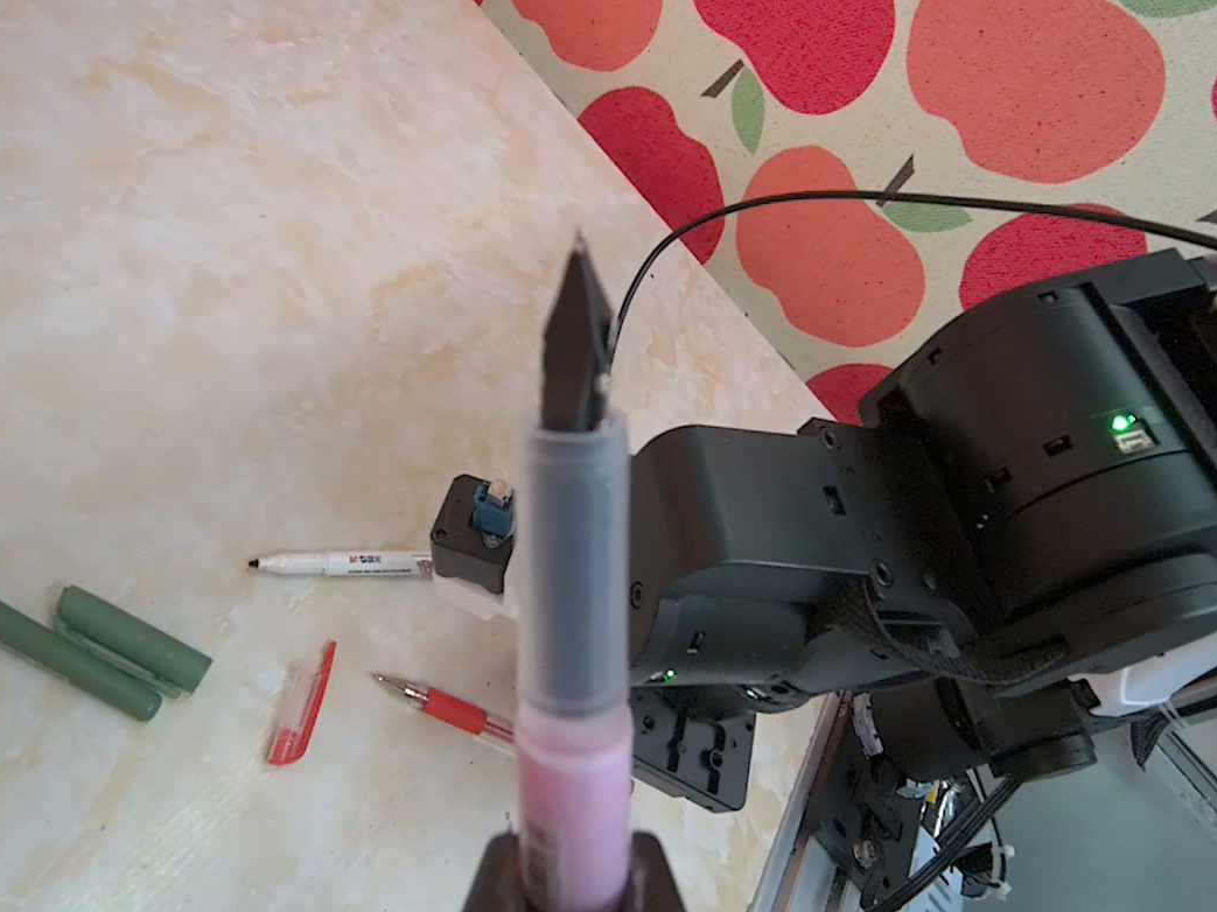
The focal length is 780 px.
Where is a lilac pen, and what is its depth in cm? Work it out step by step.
Location: (573, 725)
Edges: (519, 685), (628, 687)
Span in pixels = √((628 − 519)² + (687 − 685)²) = 109 px
Physical span ≈ 1.0 cm
Distance from the camera = focal length × physical span ÷ span in pixels = 780 × 1.0 ÷ 109 = 7.2 cm
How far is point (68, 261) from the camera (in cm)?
36.5
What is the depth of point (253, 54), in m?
0.515
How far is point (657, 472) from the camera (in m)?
0.195
